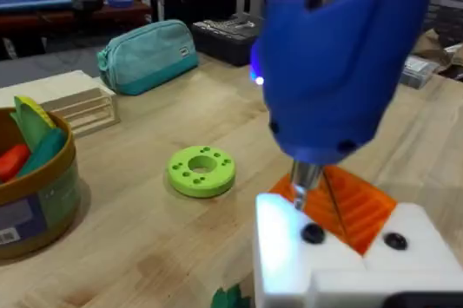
What width must the gripper clear to close on the bright-green disc? Measure in mm. Use a full sentence. The real-world width of the bright-green disc is close to 85 mm.
Which one is more in the foreground, the bucket located at (22, 211) or the bright-green disc? Use a full sentence. Measured from the camera, the closer of the bucket located at (22, 211) and the bright-green disc is the bucket.
